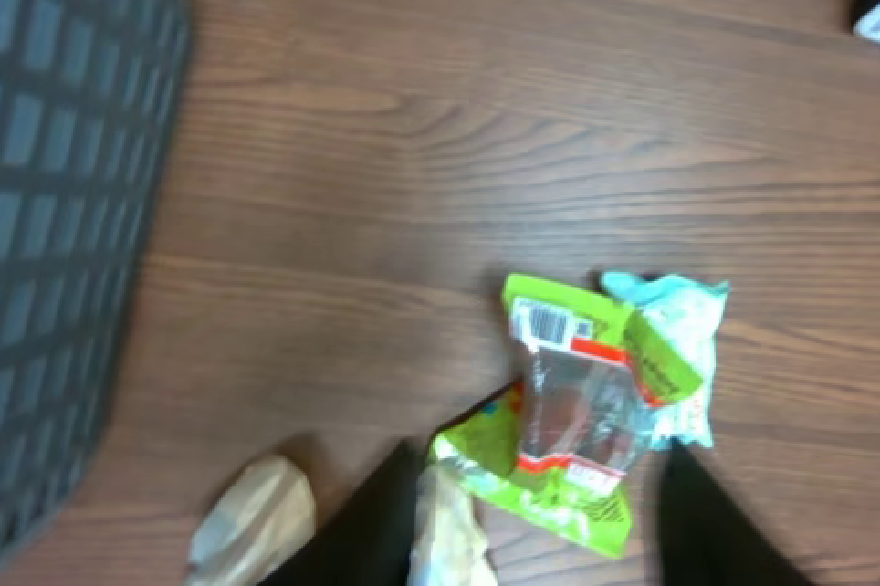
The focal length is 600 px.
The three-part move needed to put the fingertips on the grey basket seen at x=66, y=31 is 0.18 m to the left, 0.05 m up and 0.17 m forward.
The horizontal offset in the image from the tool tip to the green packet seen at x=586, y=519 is 0.04 m to the right.
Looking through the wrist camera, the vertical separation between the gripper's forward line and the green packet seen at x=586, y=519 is 0.25 m down.
